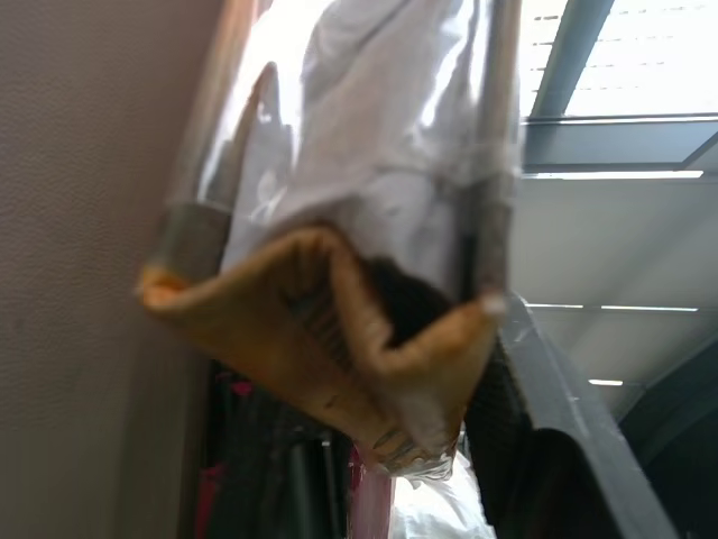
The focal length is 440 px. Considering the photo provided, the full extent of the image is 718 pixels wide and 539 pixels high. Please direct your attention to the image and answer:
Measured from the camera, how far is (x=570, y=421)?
0.058 metres

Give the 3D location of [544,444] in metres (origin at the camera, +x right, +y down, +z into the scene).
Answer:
(0.025, 0.023, 0.058)

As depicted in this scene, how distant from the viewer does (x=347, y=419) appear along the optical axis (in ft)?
0.216

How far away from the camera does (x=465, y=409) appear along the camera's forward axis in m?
0.069

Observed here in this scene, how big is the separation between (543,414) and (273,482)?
3.8 centimetres

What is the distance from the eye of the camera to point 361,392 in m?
0.062

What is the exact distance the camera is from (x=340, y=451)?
6.7 centimetres

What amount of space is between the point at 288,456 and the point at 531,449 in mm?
33

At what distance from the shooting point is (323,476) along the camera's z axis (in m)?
0.062

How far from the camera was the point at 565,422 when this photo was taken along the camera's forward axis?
2.29 inches

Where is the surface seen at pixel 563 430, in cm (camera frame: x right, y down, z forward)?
(2.7, 2.1, 5.7)

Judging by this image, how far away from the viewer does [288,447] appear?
0.202 ft

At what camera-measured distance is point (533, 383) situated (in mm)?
61

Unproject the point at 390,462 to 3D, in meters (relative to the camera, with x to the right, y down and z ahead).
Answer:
(0.006, 0.039, 0.090)
